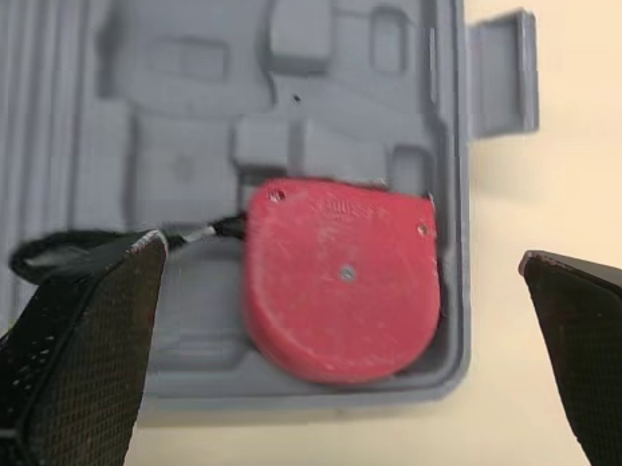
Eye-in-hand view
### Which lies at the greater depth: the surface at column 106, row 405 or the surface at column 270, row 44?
the surface at column 270, row 44

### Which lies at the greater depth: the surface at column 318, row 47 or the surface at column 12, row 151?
the surface at column 318, row 47

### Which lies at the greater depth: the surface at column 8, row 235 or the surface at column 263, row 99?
the surface at column 263, row 99

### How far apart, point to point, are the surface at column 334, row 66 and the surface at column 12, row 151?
96 millimetres

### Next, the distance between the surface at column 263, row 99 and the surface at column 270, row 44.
17 millimetres

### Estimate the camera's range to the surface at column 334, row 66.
167 millimetres

